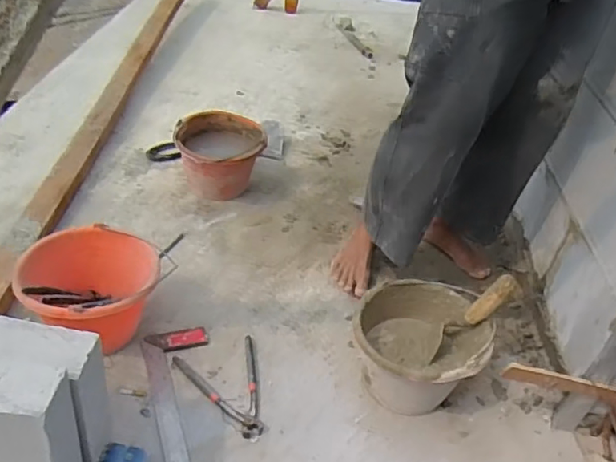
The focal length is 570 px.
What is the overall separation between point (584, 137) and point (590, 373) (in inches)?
19.16

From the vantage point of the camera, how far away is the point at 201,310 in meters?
1.153

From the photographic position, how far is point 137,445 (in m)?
0.893

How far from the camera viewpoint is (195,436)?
0.924 m

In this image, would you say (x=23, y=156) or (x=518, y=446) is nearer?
(x=518, y=446)

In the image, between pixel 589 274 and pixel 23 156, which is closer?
pixel 589 274

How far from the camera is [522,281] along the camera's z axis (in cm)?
134.6

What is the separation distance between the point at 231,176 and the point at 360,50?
1245 millimetres

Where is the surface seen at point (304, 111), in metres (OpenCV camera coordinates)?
(-0.013, -0.398, 1.915)

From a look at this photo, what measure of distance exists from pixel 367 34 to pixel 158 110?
1.198 metres

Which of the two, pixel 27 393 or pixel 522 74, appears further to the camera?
pixel 522 74

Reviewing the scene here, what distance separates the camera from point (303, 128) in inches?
71.87

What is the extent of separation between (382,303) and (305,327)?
17.1cm

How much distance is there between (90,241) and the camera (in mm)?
1082

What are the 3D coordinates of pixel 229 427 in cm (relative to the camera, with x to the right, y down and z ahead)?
(-13.4, 33.5, 95.0)

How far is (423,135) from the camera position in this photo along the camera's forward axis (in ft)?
3.392

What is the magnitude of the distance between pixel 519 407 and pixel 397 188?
464 millimetres

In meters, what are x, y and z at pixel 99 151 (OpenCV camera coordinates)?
(-0.555, -0.212, 1.494)

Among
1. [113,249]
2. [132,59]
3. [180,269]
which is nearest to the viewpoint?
[113,249]

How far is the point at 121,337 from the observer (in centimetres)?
98.1

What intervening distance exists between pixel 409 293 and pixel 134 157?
84.9 cm

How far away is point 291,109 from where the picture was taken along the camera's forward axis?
6.274ft

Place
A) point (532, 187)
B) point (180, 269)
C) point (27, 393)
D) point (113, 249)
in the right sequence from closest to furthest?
point (27, 393)
point (113, 249)
point (180, 269)
point (532, 187)
